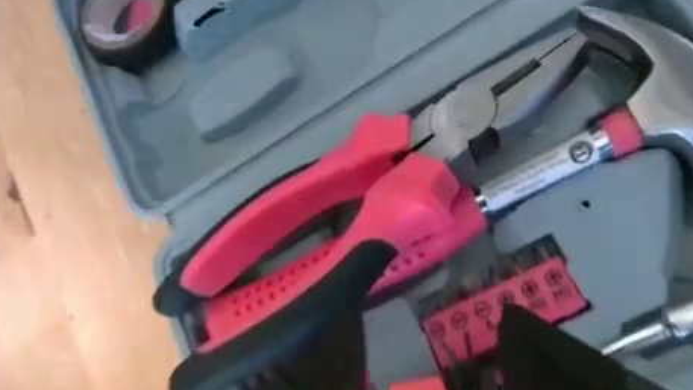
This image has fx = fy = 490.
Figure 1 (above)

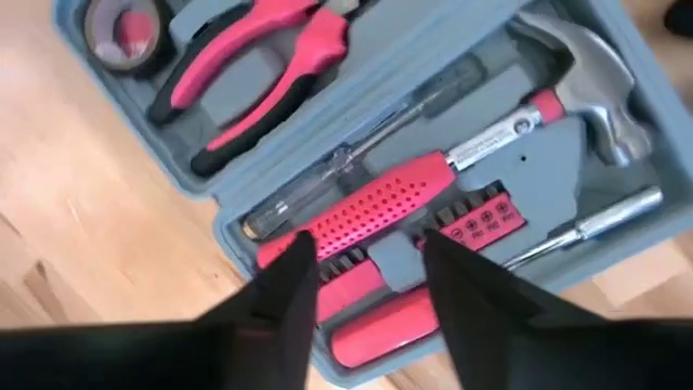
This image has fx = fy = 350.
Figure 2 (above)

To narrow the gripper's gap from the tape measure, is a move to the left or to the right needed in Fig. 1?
Left
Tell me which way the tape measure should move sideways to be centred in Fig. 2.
Right
